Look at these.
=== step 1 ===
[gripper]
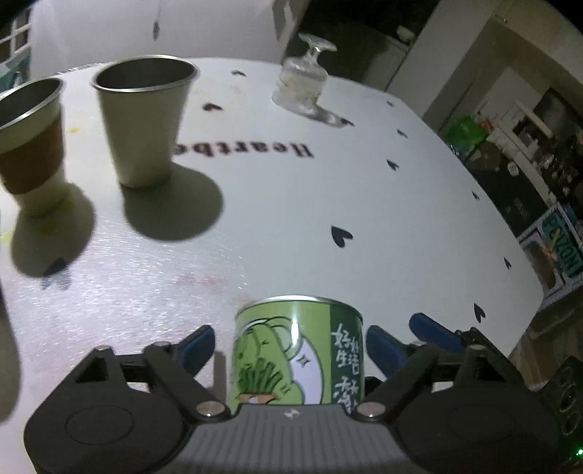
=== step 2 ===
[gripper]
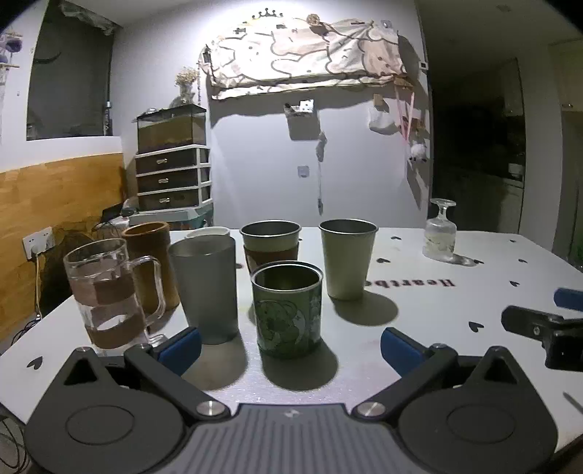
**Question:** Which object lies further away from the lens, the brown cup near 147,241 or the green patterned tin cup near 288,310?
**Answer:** the brown cup

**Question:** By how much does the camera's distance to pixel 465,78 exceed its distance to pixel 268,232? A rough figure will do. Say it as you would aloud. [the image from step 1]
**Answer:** ninety-four centimetres

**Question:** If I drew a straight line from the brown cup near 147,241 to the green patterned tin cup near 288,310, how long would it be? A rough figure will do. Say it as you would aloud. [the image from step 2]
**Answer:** twenty centimetres

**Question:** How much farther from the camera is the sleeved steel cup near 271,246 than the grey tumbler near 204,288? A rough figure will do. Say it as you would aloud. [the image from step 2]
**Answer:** seven centimetres

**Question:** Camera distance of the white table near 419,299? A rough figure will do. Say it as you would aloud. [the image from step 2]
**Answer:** thirty-seven centimetres

